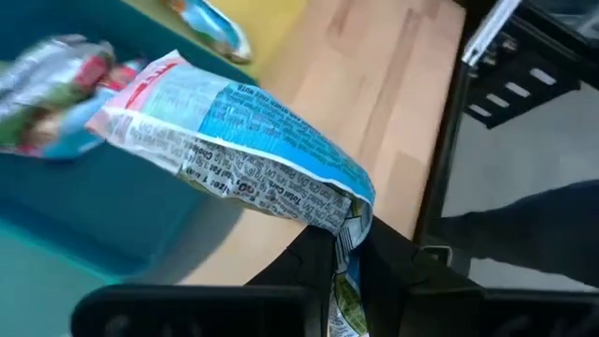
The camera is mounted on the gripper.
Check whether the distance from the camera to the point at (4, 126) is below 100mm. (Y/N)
N
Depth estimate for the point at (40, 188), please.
That's 254mm.
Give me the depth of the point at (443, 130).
About 413mm.
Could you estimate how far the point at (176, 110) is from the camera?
It's roughly 83mm from the lens.
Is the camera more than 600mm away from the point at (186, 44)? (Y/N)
N
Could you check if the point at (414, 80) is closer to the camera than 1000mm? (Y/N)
Y
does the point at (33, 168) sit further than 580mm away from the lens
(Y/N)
N
